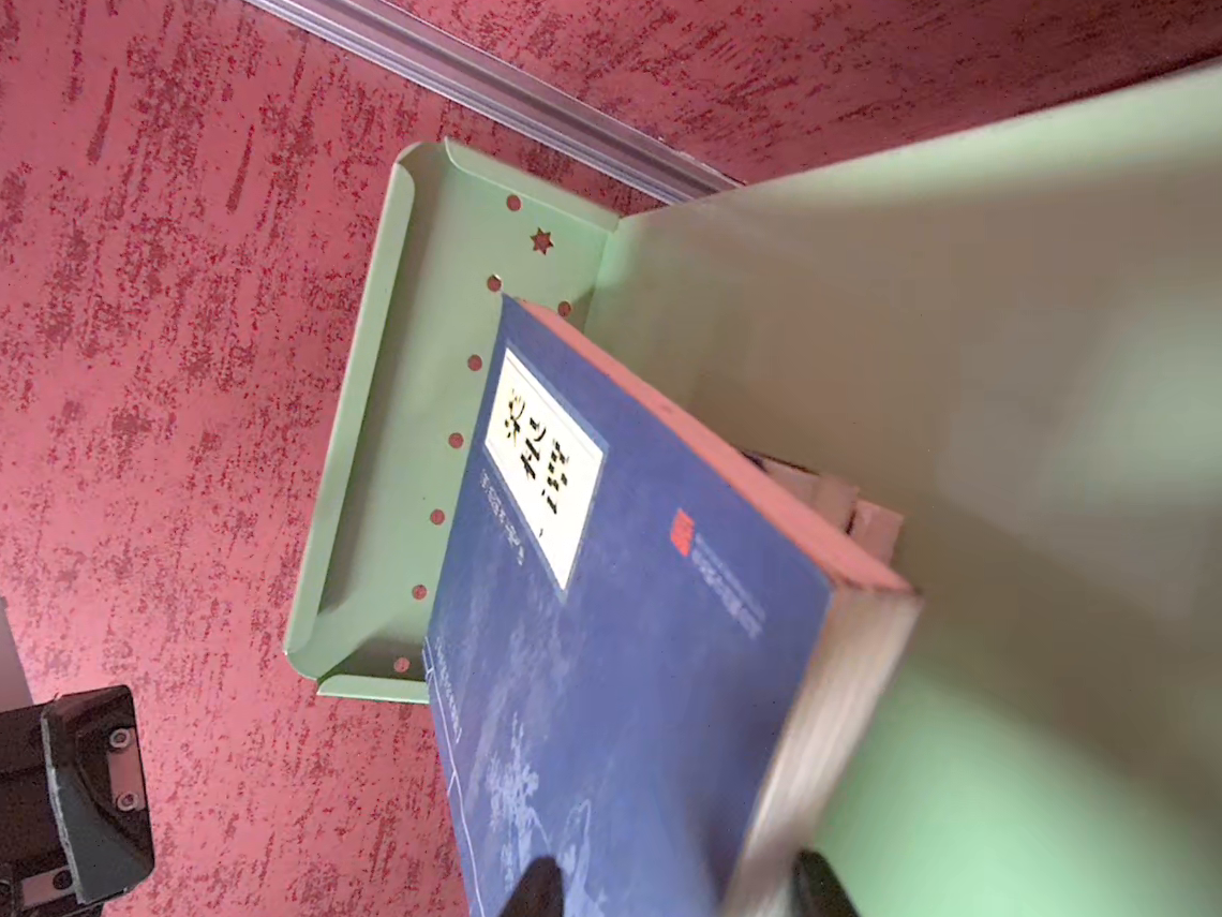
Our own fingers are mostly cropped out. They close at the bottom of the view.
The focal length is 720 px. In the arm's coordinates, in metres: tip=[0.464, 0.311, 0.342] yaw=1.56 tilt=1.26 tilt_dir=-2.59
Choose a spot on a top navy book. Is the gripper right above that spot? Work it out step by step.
Top navy book: at (647, 644)
Spot straight below the gripper: (676, 906)
Error right in the image ≈ -0.003 m
Error up in the image ≈ 0.034 m
Image right, in the arm's axes = (cos(yaw), sin(yaw)) = (cos(1.56), sin(1.56)) = (0.011, 1.000)
Image up, in the arm's axes = (-sin(yaw), cos(yaw)) = (-1.000, 0.011)
Move = error right · image right + error up · image up = -0.003 · (0.011, 1.000) + 0.034 · (-1.000, 0.011) = (-0.034, -0.003) m
Goal = tip + move = (0.464, 0.311) + (-0.034, -0.003) = (0.430, 0.308) m
Length of the move = √((-0.034)² + (-0.003)²) = 0.034 m
Lined up (within 0.02 m)? 0.034 ≥ 0.02, so no
